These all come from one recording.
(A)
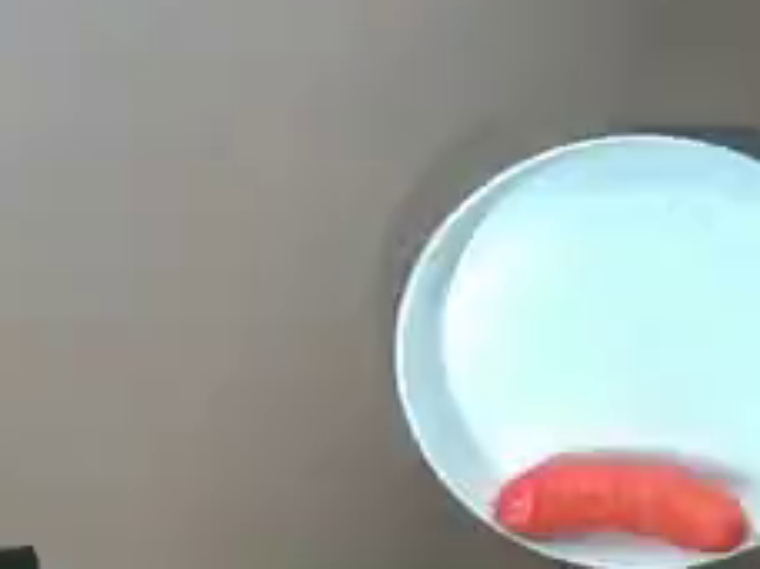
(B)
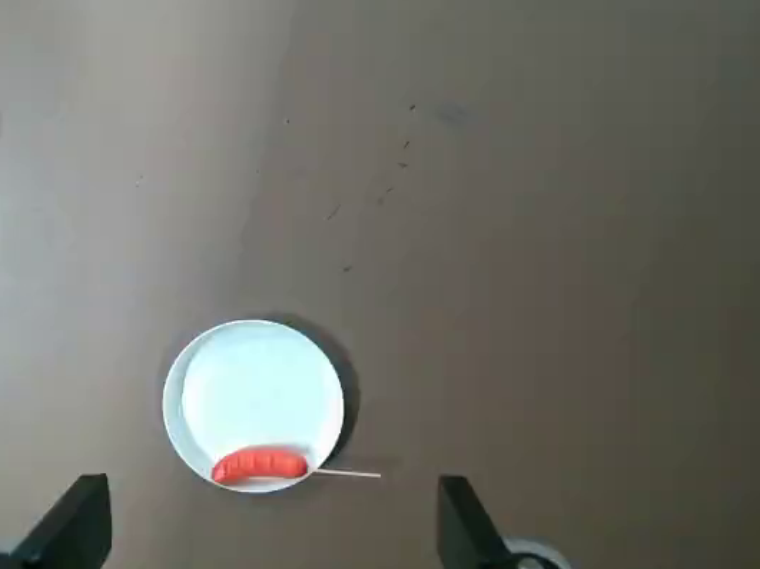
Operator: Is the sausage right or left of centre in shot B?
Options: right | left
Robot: left
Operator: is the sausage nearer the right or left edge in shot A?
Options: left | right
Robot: right
